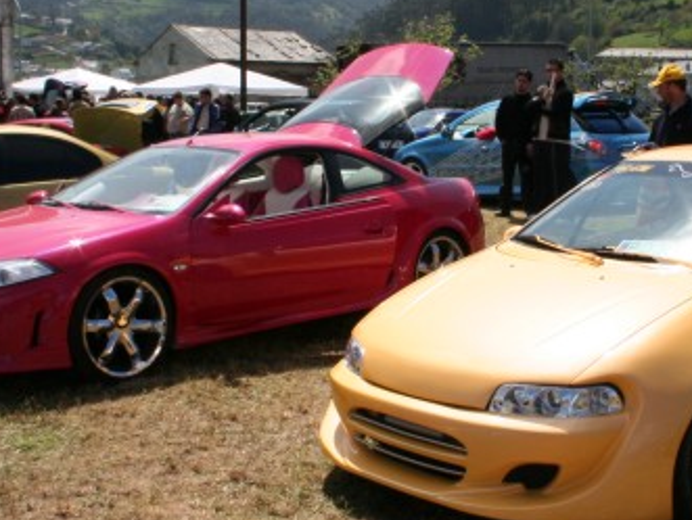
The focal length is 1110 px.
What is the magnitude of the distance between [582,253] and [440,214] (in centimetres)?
311

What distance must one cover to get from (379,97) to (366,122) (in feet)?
1.88

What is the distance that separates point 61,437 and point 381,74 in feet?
22.1

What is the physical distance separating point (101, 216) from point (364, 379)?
2.84 meters

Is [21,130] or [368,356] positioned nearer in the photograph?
[368,356]

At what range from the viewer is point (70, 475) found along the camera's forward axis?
4.95 m

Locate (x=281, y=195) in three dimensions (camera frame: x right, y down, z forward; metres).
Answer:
(-0.42, -0.42, 7.29)

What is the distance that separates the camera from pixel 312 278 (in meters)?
7.12

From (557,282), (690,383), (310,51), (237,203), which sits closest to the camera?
(690,383)

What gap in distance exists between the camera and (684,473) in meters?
3.80

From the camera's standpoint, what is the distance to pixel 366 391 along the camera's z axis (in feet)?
14.2

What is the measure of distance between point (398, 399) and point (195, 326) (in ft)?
8.84

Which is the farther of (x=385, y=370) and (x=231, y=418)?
(x=231, y=418)

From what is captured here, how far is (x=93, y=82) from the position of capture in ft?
107

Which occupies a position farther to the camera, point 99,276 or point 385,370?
point 99,276

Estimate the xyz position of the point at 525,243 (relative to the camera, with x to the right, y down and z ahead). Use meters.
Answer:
(0.85, -0.08, 5.20)

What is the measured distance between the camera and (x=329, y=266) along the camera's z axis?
721 cm

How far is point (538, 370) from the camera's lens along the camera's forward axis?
3.85 metres

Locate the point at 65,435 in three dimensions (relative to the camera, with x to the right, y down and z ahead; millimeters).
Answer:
(-1329, 837, 5486)

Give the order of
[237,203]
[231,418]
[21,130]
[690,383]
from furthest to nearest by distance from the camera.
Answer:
1. [21,130]
2. [237,203]
3. [231,418]
4. [690,383]

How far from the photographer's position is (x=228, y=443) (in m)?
5.34

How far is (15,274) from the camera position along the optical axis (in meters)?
6.05

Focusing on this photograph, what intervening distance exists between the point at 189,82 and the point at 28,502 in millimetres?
25661
